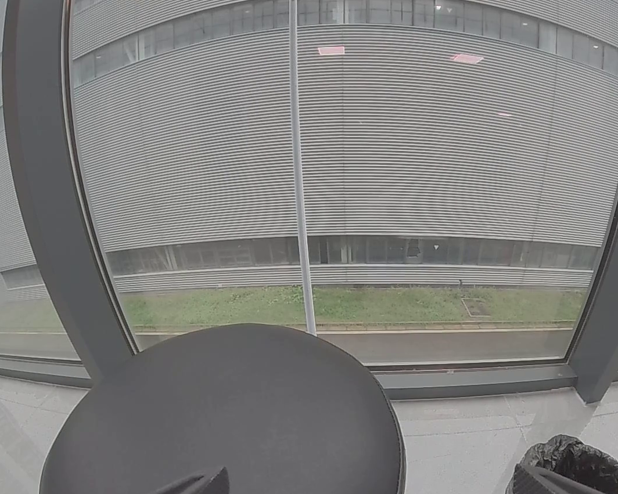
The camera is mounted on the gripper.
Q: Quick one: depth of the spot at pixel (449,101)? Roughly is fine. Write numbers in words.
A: twenty-three inches
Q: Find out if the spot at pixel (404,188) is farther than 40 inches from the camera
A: no
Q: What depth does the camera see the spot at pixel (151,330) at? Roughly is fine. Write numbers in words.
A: thirty-four inches
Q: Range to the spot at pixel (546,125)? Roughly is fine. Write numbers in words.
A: twenty-two inches
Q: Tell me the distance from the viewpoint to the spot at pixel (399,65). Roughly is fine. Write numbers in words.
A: twenty-three inches
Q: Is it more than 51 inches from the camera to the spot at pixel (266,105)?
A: no
